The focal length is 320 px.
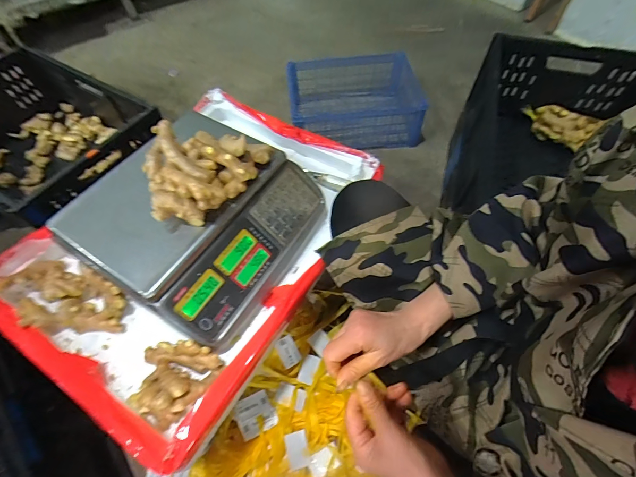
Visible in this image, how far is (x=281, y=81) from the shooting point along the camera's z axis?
1.225 m

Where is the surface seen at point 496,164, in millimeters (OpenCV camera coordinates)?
(460, -190, 833)

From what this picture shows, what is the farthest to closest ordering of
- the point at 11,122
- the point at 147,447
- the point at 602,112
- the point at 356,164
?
the point at 11,122
the point at 602,112
the point at 356,164
the point at 147,447

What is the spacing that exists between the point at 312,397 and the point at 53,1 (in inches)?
63.34

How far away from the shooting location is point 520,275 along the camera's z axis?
36.1cm

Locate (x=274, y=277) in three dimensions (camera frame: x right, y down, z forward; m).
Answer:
(-0.073, 0.065, 0.542)

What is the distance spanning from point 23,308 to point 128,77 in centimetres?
101.5

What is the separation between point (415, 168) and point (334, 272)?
24.61 inches

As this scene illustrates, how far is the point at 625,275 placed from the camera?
0.237 meters

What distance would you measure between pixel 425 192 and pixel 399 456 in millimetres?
750

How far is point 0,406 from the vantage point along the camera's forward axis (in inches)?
17.55

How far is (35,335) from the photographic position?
47.6 cm

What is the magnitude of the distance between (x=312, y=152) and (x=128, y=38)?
113.4 cm

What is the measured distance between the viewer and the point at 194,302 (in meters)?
0.466

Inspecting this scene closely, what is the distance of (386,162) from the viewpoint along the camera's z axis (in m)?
0.980

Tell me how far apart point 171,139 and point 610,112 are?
1.036 metres

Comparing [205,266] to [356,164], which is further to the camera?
[356,164]

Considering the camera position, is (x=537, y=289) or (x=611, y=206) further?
(x=537, y=289)

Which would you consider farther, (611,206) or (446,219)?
(446,219)

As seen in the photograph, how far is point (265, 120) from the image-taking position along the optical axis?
27.74 inches

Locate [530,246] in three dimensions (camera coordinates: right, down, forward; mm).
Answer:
(238, 9, 362)

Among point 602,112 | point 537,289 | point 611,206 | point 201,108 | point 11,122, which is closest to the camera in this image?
point 611,206

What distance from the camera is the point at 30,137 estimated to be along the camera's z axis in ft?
3.427
